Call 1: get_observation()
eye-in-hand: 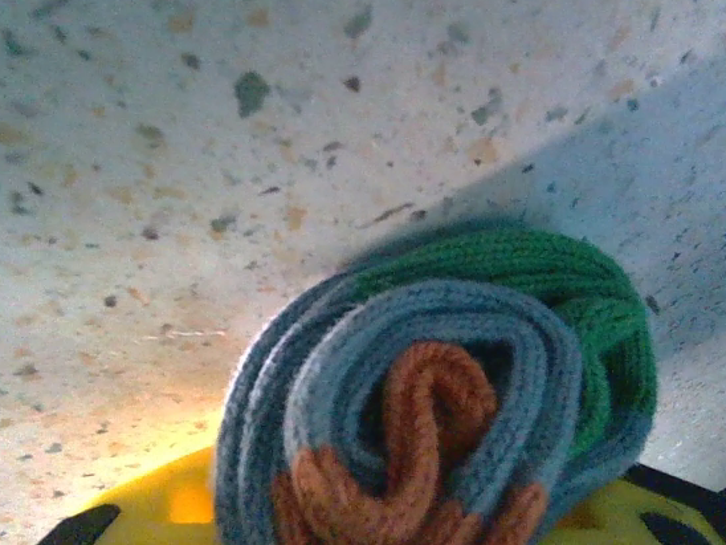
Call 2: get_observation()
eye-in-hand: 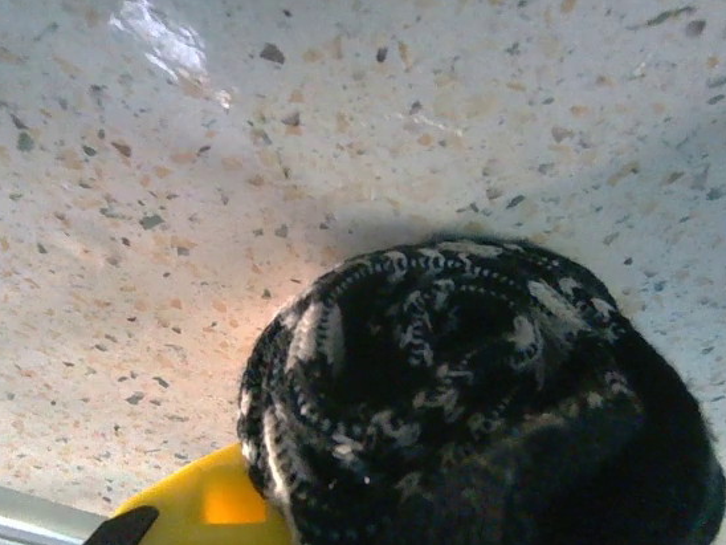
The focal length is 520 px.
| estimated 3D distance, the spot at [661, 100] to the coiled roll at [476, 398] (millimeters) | 48 |
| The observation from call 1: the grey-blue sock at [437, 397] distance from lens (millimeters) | 63 |
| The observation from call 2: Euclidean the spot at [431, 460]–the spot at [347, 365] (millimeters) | 18 |
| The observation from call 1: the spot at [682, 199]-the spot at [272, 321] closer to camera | spot at [272, 321] |
